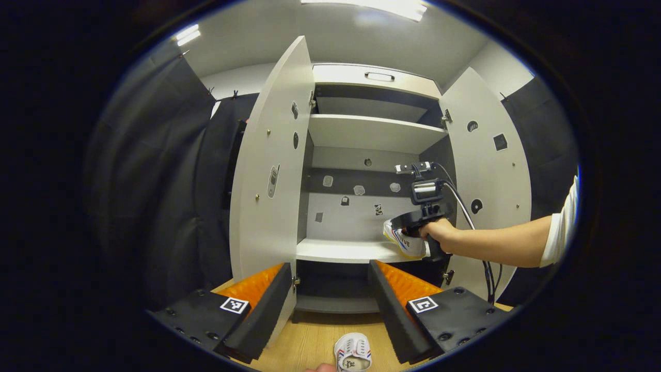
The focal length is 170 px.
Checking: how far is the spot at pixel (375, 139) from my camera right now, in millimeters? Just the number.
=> 594
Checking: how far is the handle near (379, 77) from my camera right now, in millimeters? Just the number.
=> 516
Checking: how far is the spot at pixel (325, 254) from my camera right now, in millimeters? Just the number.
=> 425
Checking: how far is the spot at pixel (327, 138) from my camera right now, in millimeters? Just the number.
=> 619
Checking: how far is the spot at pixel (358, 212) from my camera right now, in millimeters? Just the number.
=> 675
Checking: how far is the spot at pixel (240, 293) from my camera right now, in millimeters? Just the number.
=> 80
